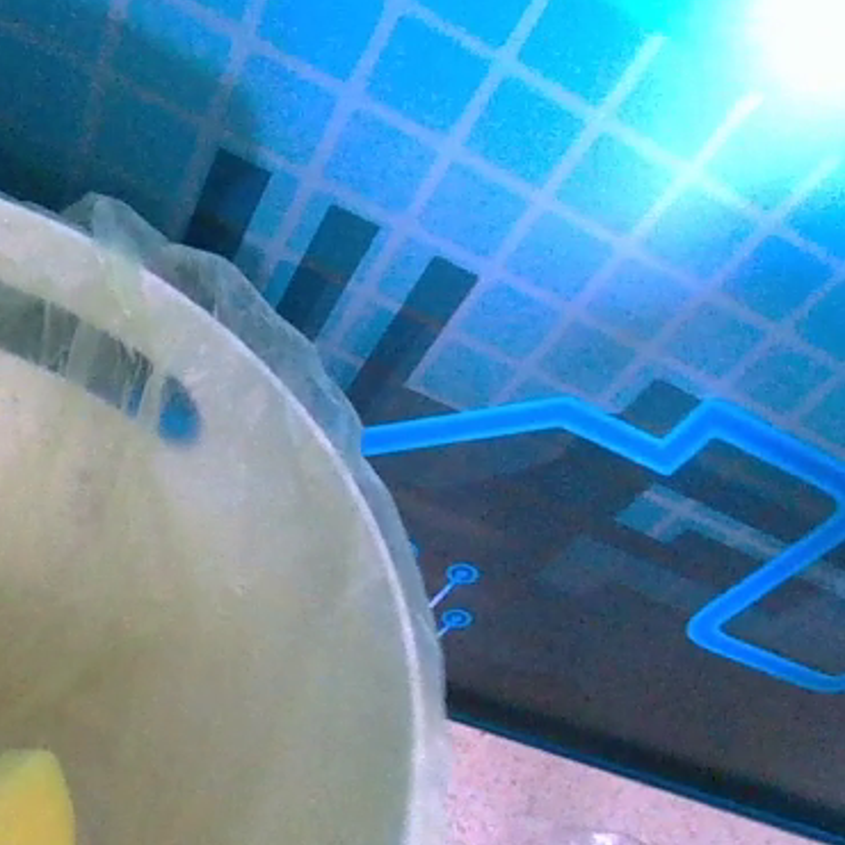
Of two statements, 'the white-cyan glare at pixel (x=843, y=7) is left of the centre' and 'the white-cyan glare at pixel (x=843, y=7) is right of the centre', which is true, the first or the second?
the second
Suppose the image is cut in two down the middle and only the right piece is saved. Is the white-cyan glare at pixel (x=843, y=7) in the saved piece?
yes
